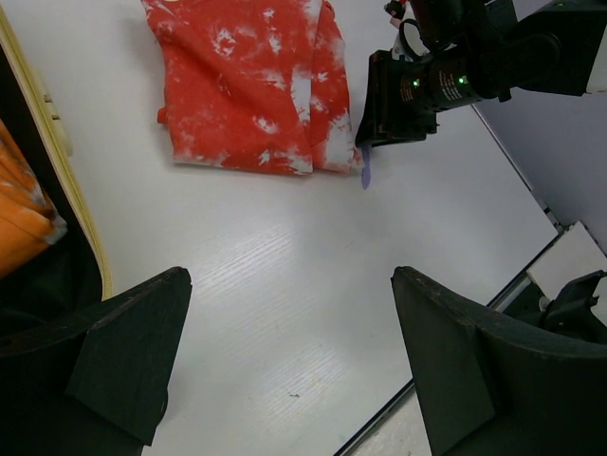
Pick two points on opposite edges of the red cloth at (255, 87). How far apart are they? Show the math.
True span ≈ 22.3 cm
Edge pixels: (164, 87), (346, 87)
Apparent span = 346 - 164 = 182 px
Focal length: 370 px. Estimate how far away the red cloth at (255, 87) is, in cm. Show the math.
Distance = focal length · true span / apparent span = 370 · 22.3 / 182 = 45.3 cm
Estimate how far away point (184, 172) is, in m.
0.411
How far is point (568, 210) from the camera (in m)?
0.660
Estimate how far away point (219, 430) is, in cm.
33.9
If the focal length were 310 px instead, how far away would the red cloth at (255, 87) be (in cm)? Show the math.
Distance = focal length · true span / apparent span = 310 · 22.3 / 182 = 38.0 cm
